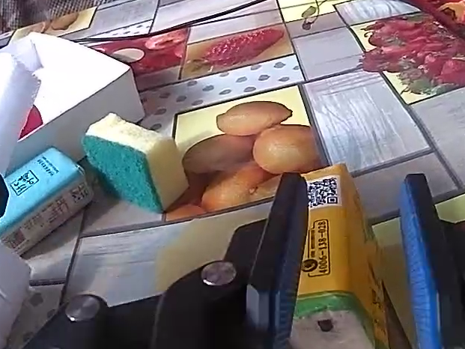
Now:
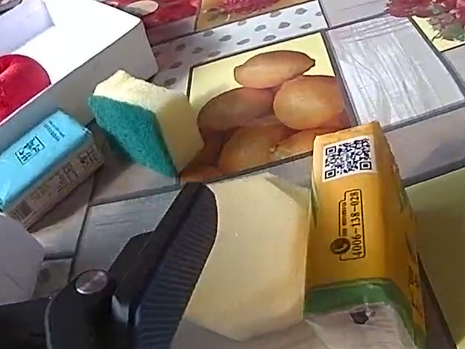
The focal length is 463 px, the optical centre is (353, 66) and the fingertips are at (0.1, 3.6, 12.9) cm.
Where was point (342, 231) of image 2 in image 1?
[310, 253]
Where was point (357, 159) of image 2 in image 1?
[325, 195]
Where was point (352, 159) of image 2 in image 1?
[321, 194]
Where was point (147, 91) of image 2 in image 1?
[138, 134]
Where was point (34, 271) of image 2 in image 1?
[29, 292]
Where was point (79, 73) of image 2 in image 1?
[71, 114]
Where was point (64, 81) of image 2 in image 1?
[57, 120]
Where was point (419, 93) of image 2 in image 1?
[387, 142]
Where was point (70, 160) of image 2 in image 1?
[63, 194]
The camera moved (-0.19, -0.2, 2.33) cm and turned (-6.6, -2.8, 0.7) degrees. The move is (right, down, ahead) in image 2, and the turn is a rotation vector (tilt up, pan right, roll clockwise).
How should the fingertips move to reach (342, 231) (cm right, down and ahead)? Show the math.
Match in image 1: (310, 253)
Lens distortion: too large to triangulate
Depth ≈ 12.0 cm
Right of the camera ≈ -0.3 cm
Down from the camera ≈ 4.5 cm
Offset = (right, down, depth) - fingertips = (-0.3, 4.5, 12.0) - (0.1, 3.6, 12.9) = (-0.4, 0.9, -0.9) cm
Between the fingers? yes
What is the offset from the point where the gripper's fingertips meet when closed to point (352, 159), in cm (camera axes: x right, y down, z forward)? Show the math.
Match in image 1: (321, 194)
Lens distortion: too large to triangulate
Depth ≈ 14.4 cm
Right of the camera = (x - centre x) · depth / focal length = (352 - 353) · 14.4 / 463 = 0.0 cm
Down from the camera = (y - centre y) · depth / focal length = (159 - 66) · 14.4 / 463 = 2.9 cm
Offset = (right, down, depth) - fingertips = (0.0, 2.9, 14.4) - (0.1, 3.6, 12.9) = (-0.1, -0.7, 1.5) cm
Between the fingers? no
